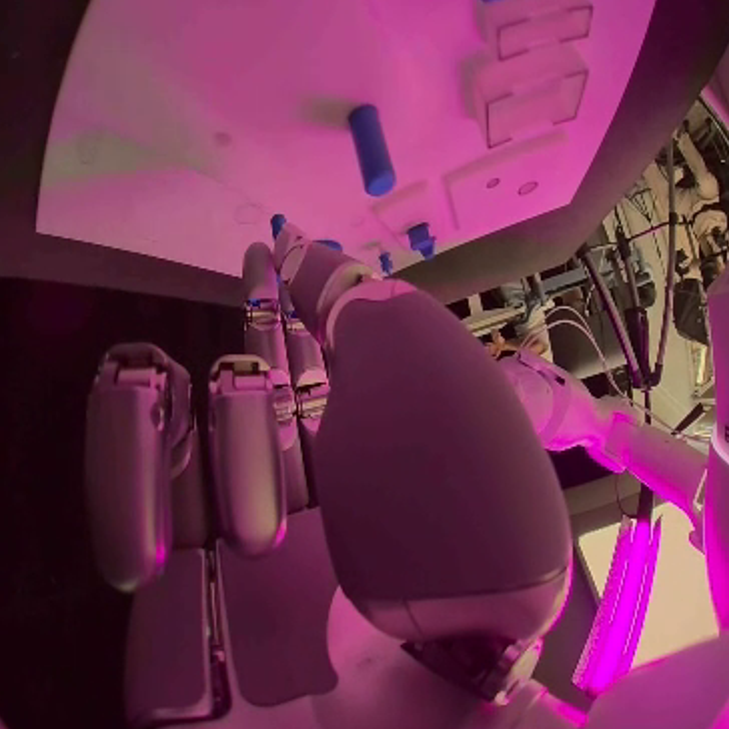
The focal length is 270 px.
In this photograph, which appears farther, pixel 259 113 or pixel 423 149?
pixel 423 149

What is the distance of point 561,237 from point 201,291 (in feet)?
1.968

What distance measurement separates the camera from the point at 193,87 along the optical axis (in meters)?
0.080

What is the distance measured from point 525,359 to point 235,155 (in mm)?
405

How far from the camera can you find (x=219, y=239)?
20.1 centimetres

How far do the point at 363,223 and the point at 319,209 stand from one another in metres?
0.052

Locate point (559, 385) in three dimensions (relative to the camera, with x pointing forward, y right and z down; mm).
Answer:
(357, 304, 30)

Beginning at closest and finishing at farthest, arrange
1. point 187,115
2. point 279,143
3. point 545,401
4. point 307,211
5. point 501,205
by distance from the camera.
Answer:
1. point 187,115
2. point 279,143
3. point 307,211
4. point 501,205
5. point 545,401

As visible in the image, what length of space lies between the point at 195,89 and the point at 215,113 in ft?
0.053

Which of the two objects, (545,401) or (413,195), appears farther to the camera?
(545,401)

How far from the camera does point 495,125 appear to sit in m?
0.125

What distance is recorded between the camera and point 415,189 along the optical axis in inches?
8.08

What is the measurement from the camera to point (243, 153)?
0.420 feet

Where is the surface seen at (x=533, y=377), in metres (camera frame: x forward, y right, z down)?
(0.351, 0.248, 0.018)

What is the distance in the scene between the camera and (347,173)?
0.170 metres

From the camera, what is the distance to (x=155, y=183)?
0.396ft

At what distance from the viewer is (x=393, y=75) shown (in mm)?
106

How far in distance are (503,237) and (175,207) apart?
1.343 feet

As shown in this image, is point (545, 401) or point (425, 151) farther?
point (545, 401)

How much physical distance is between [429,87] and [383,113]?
0.029 m

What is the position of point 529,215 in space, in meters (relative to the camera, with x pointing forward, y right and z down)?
(0.293, 0.218, -0.153)

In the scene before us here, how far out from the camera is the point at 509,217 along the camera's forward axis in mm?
289

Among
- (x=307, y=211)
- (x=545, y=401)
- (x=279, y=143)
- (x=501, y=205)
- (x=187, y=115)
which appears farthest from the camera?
(x=545, y=401)
